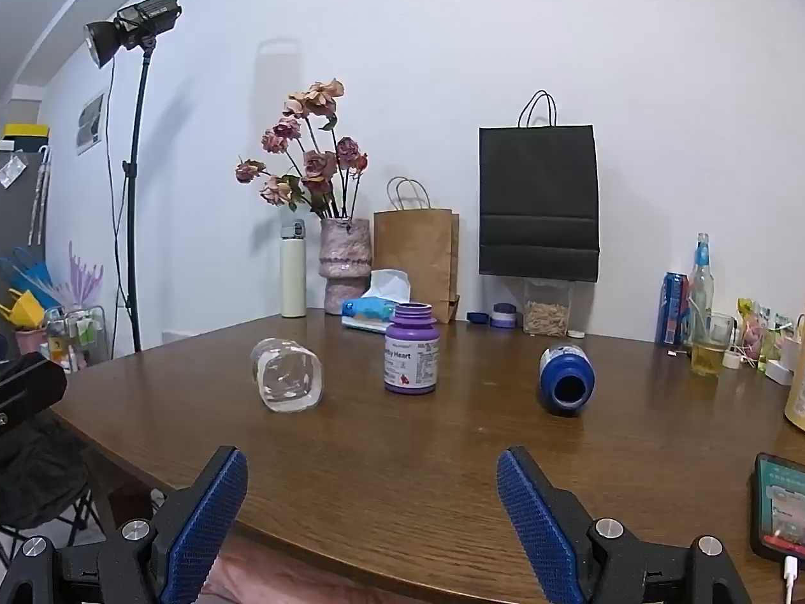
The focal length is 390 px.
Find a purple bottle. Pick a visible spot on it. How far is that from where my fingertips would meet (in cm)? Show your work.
Where the fingertips would meet: at (376, 451), depth ≈ 12.9 cm
Purple bottle: at (412, 337), depth ≈ 43.7 cm
Forward = object depth − fingertip depth = 43.7 − 12.9 = 30.8 cm
Right of the fingertips ≈ 4.2 cm
Down from the fingertips ≈ -4.3 cm
Distance = √(forward² + right² + down²) = √(30.8² + 4.2² + (-4.3)²) = 31.4 cm
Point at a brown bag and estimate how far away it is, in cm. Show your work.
Pixel: (419, 242)
Edge pixels: (373, 250), (458, 250)
Size in pixels = 458 − 373 = 85 px
True size ≈ 21.1 cm
Distance from the camera = focal length × true size ÷ size in pixels = 390 × 21.1 ÷ 85 = 96.8 cm
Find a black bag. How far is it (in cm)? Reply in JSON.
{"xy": [539, 173], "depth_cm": 68.9}
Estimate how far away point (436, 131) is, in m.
0.878
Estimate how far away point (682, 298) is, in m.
0.670
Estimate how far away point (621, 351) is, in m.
0.668
